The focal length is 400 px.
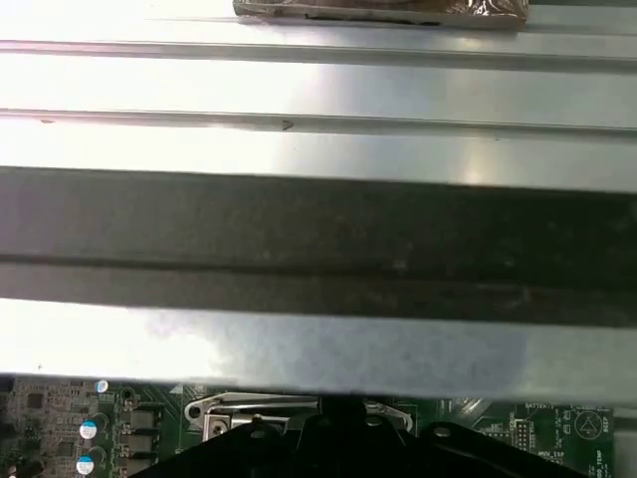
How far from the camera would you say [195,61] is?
0.22 meters

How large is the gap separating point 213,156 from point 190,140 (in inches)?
0.62

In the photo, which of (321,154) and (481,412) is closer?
(481,412)

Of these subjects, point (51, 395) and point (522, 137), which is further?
point (522, 137)

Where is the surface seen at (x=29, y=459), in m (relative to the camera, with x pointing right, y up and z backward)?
(-0.130, -0.098, -0.178)

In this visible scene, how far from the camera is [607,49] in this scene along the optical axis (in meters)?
0.22

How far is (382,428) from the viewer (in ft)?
0.36

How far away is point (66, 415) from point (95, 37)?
0.20 meters

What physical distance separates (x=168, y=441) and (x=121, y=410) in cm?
2.6

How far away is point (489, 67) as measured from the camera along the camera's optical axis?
8.72 inches

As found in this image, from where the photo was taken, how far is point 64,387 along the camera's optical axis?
18.1cm

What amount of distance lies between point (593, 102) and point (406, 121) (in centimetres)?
10.6

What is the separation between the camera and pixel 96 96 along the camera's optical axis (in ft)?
0.72

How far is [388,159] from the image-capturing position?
0.22 metres

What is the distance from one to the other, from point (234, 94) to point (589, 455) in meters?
0.25

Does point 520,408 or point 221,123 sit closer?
point 520,408

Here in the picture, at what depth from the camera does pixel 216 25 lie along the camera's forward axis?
22.1 centimetres

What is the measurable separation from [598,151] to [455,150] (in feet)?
0.26

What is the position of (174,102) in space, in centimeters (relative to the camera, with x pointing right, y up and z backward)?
(-7.9, 7.9, -21.9)

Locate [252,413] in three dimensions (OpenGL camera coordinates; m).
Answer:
(-0.028, -0.076, -0.176)

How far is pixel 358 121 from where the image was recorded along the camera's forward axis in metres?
0.22
